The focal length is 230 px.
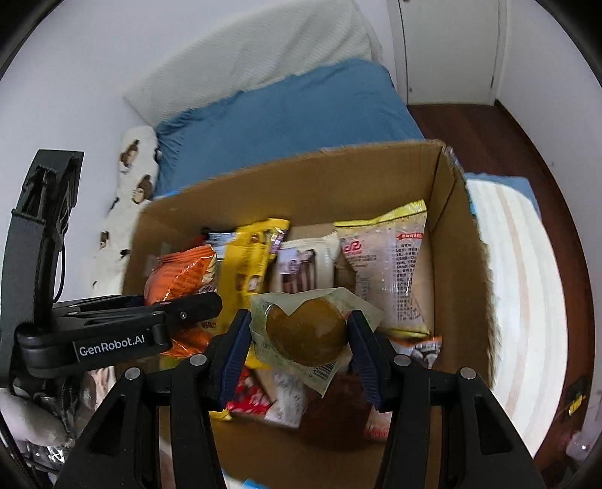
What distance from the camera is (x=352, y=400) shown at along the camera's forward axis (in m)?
0.16

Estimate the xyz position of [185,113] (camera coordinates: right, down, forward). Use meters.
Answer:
(-0.699, -0.867, 1.107)

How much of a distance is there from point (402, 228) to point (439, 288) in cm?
6.0

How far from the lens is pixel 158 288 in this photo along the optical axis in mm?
141

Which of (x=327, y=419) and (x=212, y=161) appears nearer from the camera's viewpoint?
(x=327, y=419)

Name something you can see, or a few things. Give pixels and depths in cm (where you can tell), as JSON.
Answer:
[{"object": "striped blanket", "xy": [527, 286]}, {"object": "bear-print pillow", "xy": [132, 173], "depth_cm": 92.1}, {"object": "clear-wrapped brown round pastry", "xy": [307, 331]}, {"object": "box", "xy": [448, 211], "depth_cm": 14.3}]

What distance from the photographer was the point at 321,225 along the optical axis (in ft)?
0.78

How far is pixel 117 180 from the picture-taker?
0.96 metres

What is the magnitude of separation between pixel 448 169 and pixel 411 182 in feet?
0.13

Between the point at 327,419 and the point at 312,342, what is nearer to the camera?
the point at 312,342

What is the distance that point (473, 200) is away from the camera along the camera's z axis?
203 millimetres

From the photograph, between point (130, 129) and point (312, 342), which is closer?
point (312, 342)

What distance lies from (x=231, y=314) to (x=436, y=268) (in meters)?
0.19

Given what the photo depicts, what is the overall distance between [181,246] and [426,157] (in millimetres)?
305

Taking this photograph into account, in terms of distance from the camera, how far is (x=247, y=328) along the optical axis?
0.11 meters

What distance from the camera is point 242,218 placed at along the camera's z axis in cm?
24.7

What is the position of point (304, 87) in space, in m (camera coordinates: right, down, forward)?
(0.024, -0.786, 0.887)

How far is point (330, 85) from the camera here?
32.69 inches
